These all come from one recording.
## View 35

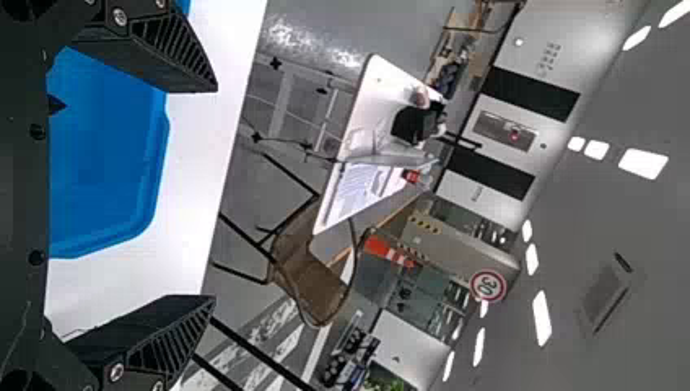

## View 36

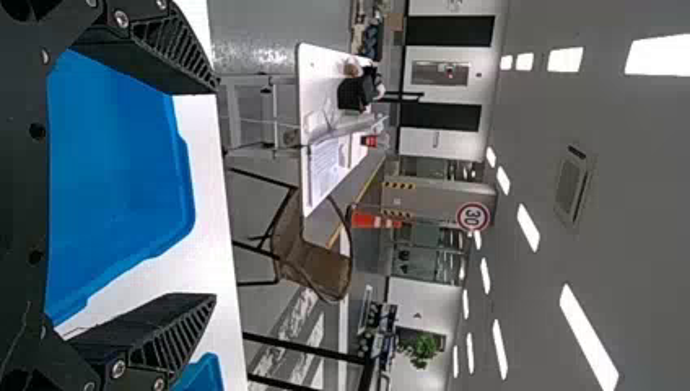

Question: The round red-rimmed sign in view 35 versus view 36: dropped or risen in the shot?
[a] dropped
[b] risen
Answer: a

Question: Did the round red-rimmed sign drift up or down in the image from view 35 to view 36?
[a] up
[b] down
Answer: a

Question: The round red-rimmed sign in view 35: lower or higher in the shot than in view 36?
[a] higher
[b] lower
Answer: b

